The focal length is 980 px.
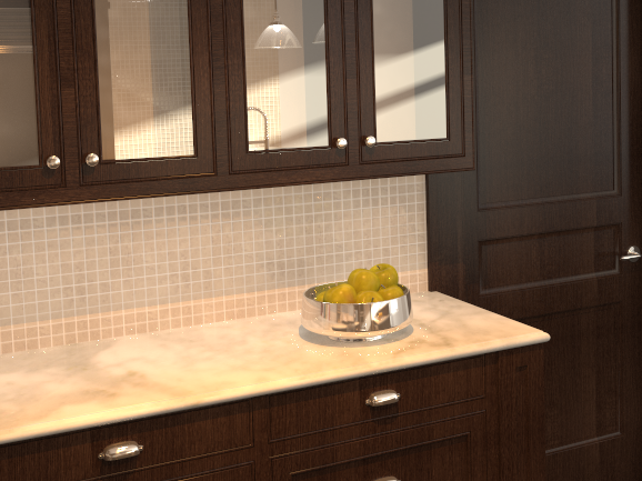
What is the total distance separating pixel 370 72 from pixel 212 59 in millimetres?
466

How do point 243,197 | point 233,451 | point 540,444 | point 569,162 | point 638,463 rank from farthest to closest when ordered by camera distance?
point 638,463
point 569,162
point 243,197
point 540,444
point 233,451

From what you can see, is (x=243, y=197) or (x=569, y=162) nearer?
(x=243, y=197)

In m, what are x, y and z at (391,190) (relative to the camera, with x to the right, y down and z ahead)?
(0.23, -0.16, 3.18)

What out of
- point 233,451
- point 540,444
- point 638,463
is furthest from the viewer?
point 638,463

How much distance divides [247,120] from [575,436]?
76.4 inches

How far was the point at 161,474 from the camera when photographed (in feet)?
7.76

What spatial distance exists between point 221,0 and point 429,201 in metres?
1.04

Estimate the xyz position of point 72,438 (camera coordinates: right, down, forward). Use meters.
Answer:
(-0.55, 0.43, 2.27)

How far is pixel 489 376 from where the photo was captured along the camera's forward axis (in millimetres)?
2706

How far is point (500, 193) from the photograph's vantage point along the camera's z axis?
11.4 ft

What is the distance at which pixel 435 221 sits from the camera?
325 cm

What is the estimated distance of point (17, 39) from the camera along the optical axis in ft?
7.82

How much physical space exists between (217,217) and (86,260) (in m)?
0.39

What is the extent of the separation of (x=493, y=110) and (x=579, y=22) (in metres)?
0.49

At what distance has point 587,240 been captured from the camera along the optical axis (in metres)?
3.66

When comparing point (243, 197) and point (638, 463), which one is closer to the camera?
point (243, 197)

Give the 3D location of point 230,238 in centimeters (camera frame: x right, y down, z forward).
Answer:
(-27, -1, 299)

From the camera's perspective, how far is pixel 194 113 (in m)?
2.58

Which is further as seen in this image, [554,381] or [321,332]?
[554,381]

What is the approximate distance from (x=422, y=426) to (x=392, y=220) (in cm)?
79

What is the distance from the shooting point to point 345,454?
8.39 feet

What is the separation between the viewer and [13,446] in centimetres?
222
